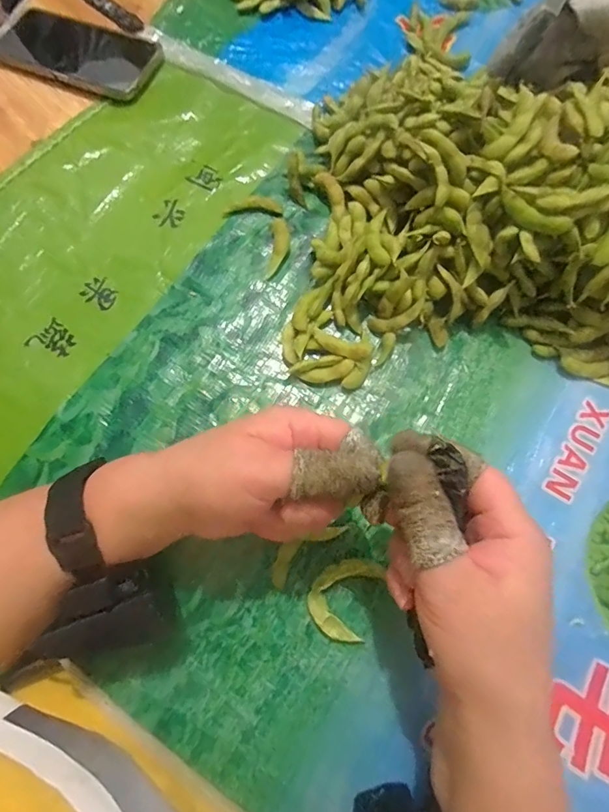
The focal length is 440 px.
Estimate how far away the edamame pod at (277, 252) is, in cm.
36.8
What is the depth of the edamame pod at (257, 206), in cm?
38.2
